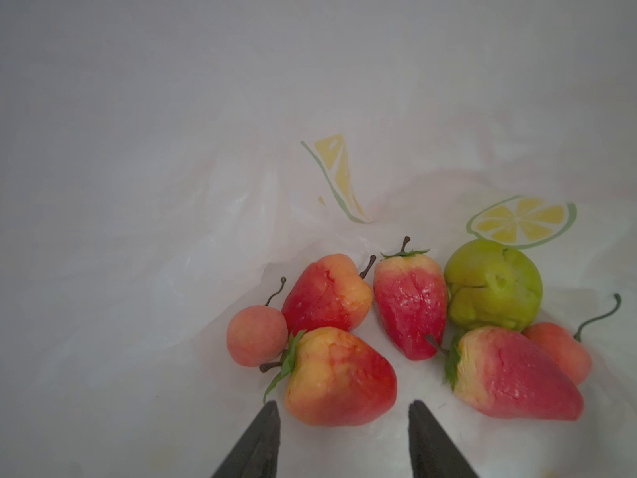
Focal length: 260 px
After a quarter turn counterclockwise, is the strawberry at (341,376) below or above the green pear? Below
When passing the green pear over to the strawberry at (341,376), does the object travel leftward in the photo? Yes
Turn the image a quarter turn counterclockwise. Which of the green pear or the strawberry at (341,376) would then be further right? The strawberry
